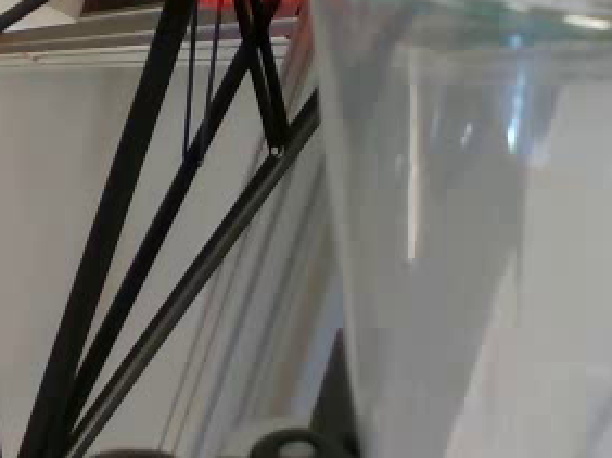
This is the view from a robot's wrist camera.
Q: So how far away from us is the point at (x=87, y=189) in this picture?
A: Estimated at 1.697 m.
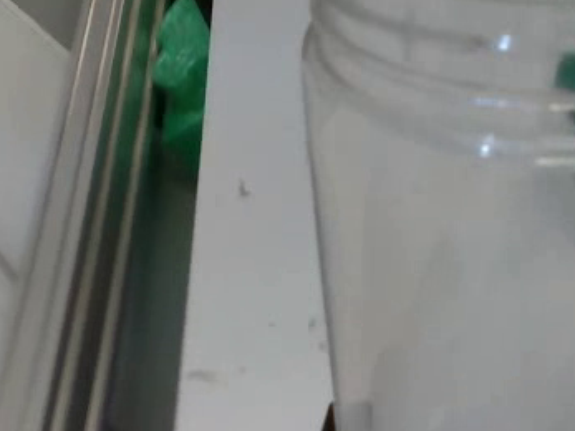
Q: So how far away from us is the point at (x=314, y=430) in this picture?
A: Estimated at 0.473 m.
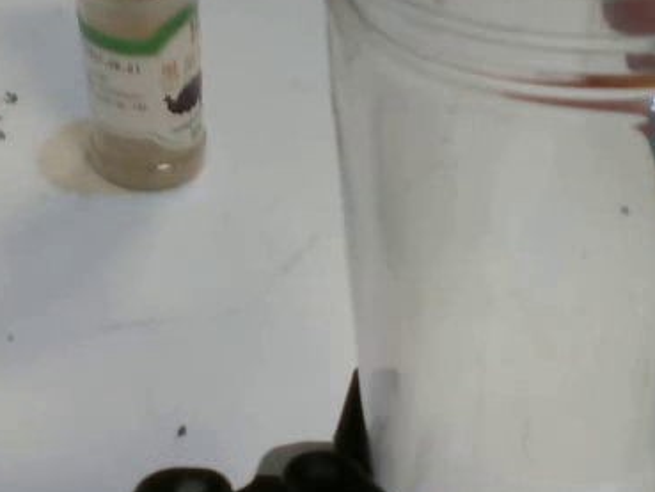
Q: So how far away from us is the point at (x=139, y=162) in this picture?
A: Estimated at 0.341 m.
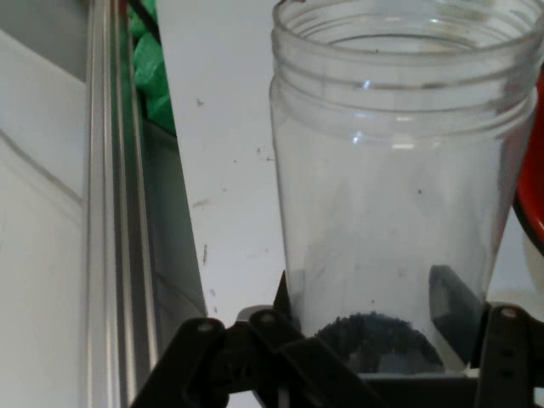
Q: So how far away from us is the point at (x=53, y=178) in this picture?
A: Estimated at 0.652 m.
